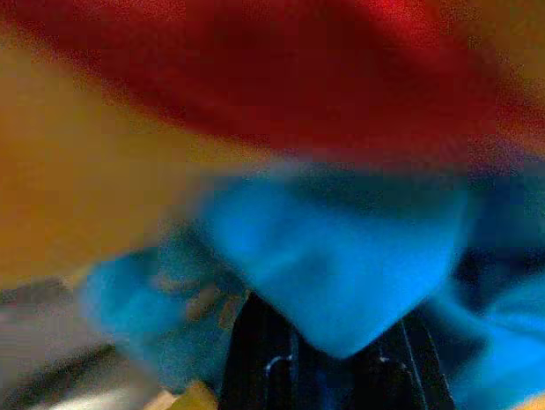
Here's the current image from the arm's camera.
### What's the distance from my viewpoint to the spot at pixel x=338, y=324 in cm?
Approximately 6 cm

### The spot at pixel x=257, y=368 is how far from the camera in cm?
Approximately 6 cm

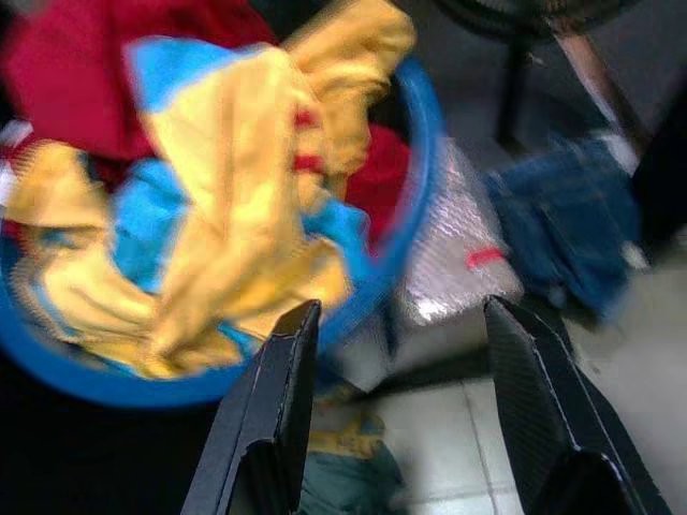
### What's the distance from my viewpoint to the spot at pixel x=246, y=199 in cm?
Approximately 22 cm

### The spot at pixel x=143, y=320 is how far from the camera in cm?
Approximately 22 cm

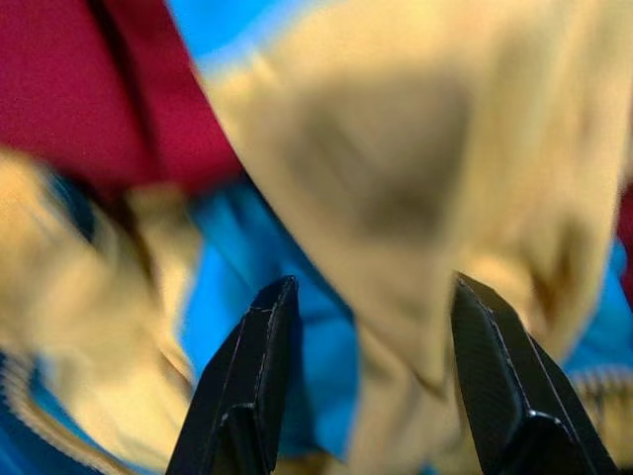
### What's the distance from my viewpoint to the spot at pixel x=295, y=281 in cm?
Approximately 11 cm

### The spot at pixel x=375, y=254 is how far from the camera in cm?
Approximately 9 cm

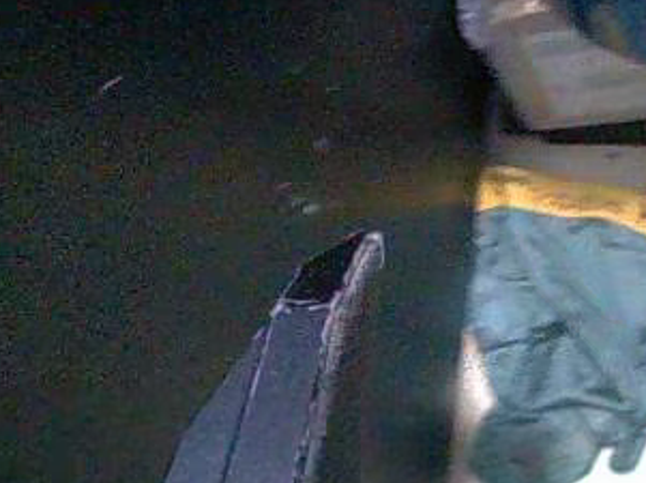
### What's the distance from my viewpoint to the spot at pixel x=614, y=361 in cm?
Approximately 65 cm

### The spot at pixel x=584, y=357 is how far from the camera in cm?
Approximately 65 cm

